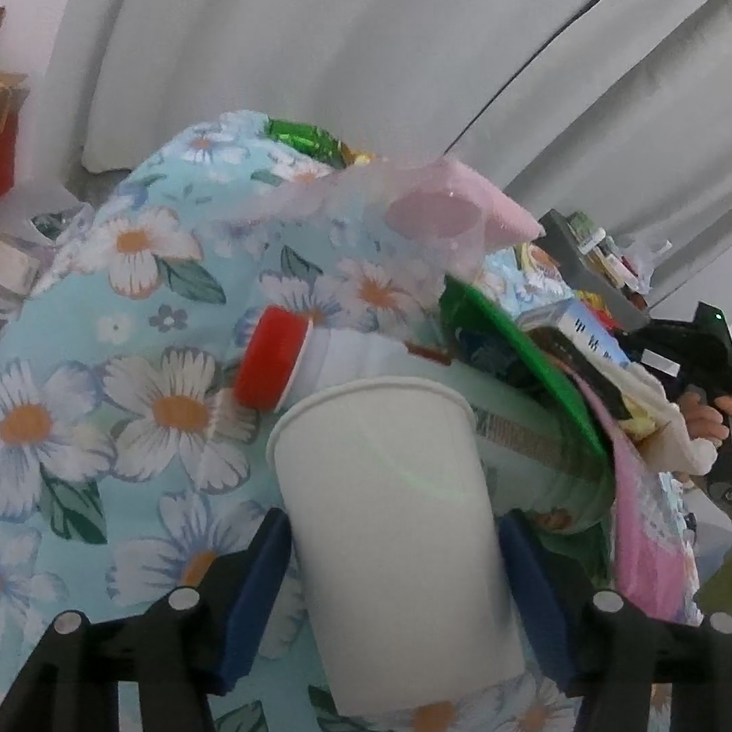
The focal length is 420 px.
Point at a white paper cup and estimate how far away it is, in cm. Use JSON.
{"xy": [390, 517], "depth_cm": 10.1}
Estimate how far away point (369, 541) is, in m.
0.100
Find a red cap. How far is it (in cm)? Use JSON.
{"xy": [274, 357], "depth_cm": 14.3}
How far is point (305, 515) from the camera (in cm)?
11.0
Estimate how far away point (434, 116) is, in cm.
85.2
